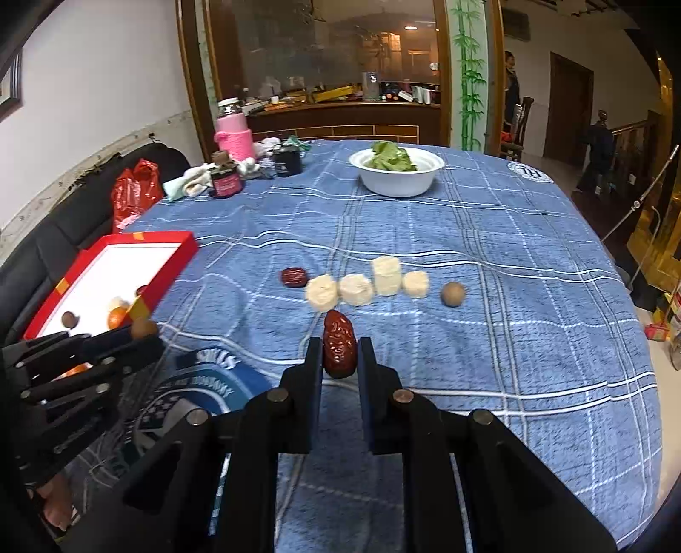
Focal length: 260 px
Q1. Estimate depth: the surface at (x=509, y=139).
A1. 176.9 centimeters

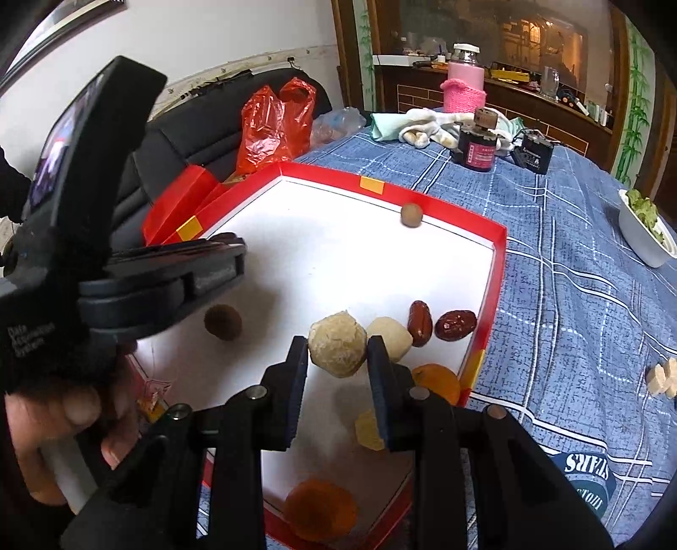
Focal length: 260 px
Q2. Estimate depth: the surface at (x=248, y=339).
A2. 16.8 centimeters

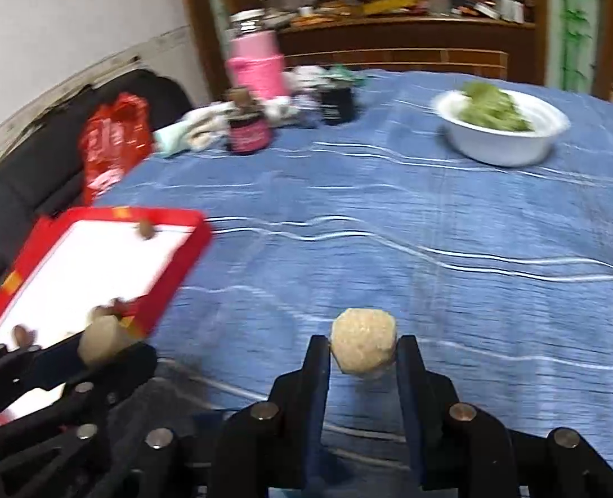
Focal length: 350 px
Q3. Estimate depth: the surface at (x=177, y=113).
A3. 137.1 centimeters

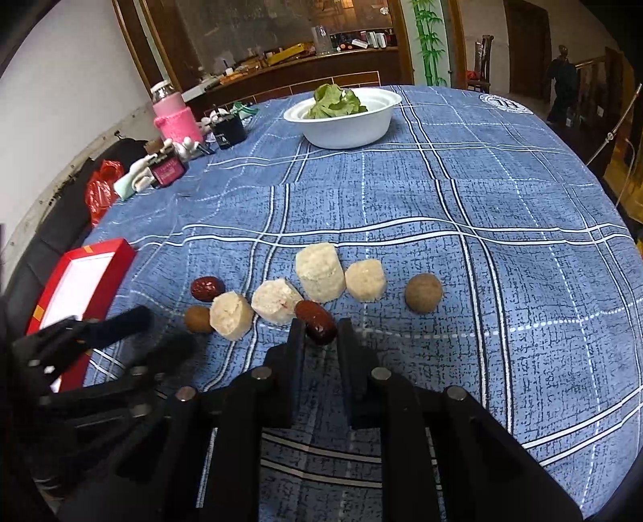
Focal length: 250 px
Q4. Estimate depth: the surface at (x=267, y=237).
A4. 19.9 centimeters

